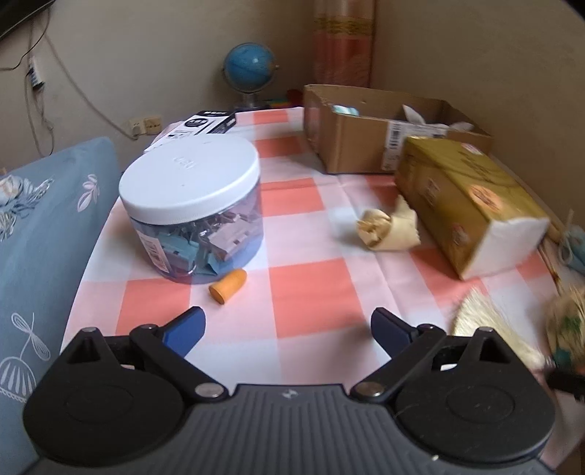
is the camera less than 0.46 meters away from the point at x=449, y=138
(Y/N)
Y.
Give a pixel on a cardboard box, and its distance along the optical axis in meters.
x=369, y=142, 0.259 meters
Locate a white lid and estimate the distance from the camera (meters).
x=192, y=208, 0.146 meters
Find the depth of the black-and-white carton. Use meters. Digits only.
0.357
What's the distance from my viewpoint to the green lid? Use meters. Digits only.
Not found.
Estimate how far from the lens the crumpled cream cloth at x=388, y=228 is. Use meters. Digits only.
0.189
